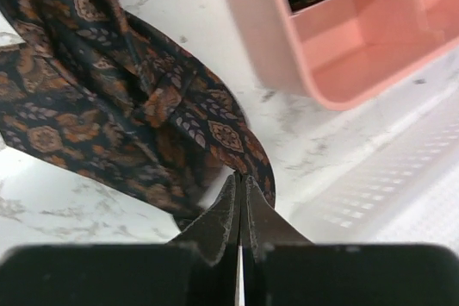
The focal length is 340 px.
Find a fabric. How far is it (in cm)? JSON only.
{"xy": [98, 96], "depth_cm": 21.3}
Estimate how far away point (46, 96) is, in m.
0.209
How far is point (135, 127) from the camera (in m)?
0.220
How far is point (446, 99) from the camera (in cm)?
36.3
